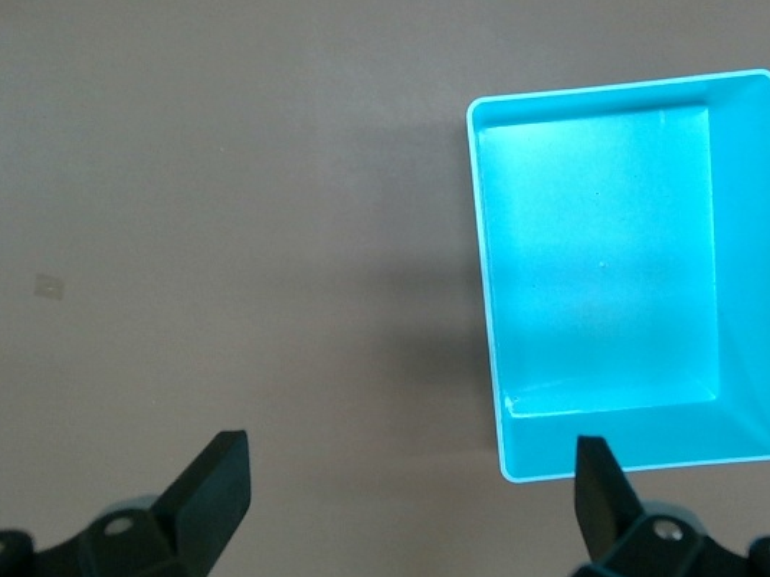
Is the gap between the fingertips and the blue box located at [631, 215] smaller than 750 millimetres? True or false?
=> True
